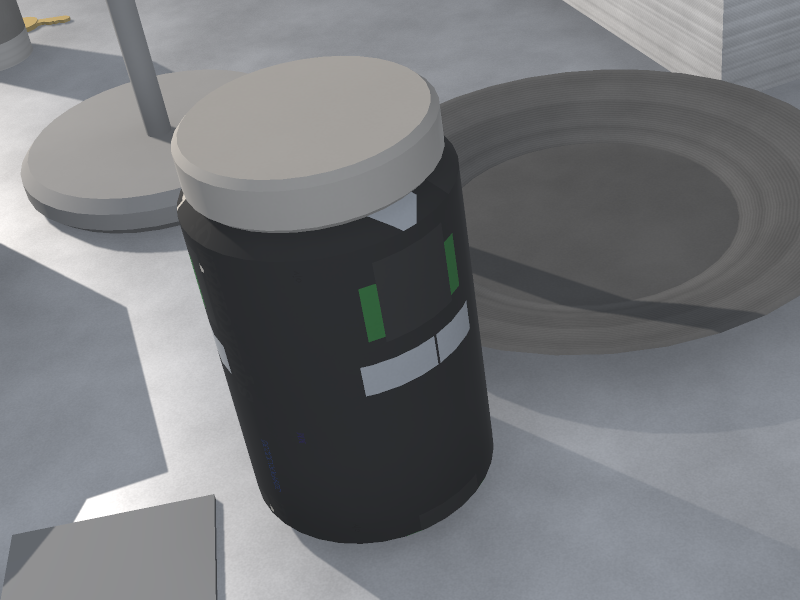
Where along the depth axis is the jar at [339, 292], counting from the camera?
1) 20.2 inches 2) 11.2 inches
2) 11.2 inches

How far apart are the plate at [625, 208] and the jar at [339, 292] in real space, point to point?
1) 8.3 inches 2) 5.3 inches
1) 8.3 inches

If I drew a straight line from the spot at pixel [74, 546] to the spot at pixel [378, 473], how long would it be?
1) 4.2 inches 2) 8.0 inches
1) 4.2 inches

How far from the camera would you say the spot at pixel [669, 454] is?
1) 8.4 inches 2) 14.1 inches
2) 14.1 inches

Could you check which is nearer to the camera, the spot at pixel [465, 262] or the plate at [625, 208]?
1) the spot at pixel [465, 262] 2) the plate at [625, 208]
1) the spot at pixel [465, 262]

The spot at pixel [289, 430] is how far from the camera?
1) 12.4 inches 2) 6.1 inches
1) 12.4 inches

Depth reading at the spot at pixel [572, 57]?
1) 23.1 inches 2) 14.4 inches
1) 23.1 inches

